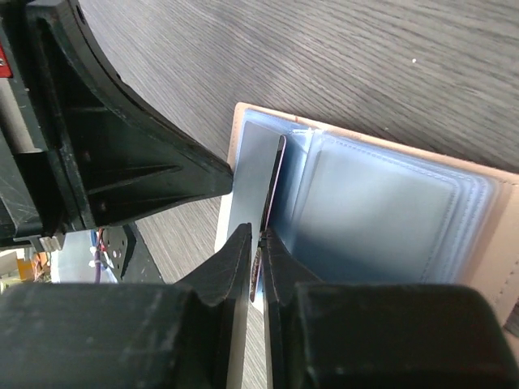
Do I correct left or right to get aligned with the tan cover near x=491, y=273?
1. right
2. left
1
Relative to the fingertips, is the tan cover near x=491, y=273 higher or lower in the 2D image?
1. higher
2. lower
2
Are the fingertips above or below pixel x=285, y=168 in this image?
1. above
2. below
2
